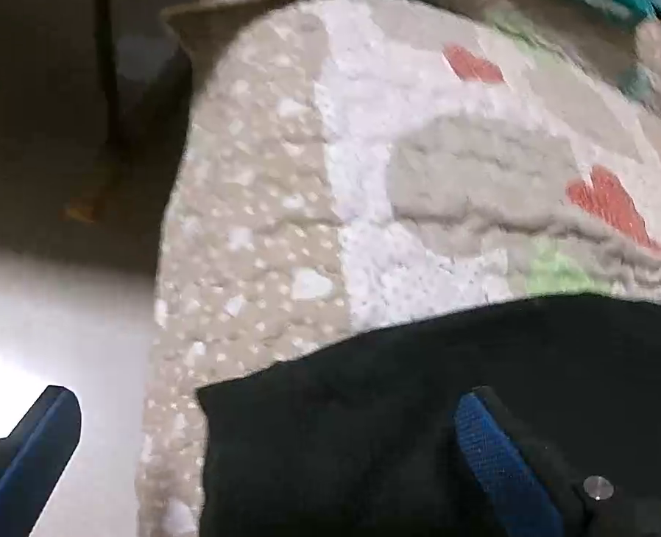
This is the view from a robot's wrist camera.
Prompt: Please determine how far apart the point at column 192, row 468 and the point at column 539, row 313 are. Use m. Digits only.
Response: 0.148

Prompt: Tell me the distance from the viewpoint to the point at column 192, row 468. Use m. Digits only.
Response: 0.148

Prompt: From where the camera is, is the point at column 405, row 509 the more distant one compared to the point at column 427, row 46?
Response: no

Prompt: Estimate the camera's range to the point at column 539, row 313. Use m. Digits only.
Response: 0.174

